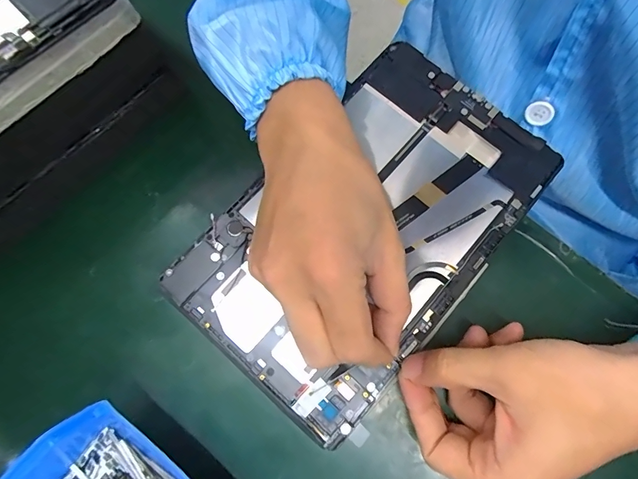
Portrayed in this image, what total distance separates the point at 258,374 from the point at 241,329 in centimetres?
2.9

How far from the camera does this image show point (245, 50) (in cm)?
21.9

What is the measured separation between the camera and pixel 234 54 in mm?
223

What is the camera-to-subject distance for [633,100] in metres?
0.213

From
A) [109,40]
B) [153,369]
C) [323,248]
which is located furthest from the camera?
[153,369]

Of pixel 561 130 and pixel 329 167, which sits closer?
pixel 329 167

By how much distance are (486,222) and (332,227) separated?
5.05 inches

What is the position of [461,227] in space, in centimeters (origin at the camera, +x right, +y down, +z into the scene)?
(9.4, -0.8, 24.4)

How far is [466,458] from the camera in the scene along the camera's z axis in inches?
7.44

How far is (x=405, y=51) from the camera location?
275 millimetres

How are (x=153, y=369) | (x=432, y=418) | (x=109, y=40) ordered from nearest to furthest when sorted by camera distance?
(x=432, y=418) < (x=109, y=40) < (x=153, y=369)

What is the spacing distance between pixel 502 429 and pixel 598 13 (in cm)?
23.1

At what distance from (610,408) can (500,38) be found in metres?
0.239

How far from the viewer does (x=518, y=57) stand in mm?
263

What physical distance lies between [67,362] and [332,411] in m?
0.187

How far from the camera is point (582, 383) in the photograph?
16.1 centimetres

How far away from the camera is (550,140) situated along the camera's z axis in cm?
28.4

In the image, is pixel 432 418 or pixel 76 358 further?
pixel 76 358

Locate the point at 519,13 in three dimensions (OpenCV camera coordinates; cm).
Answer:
(13.4, -15.0, 24.2)

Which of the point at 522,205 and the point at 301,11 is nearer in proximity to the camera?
the point at 301,11

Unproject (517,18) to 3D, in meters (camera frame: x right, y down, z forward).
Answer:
(0.133, -0.148, 0.245)

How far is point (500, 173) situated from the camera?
0.251 meters

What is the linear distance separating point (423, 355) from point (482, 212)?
102mm
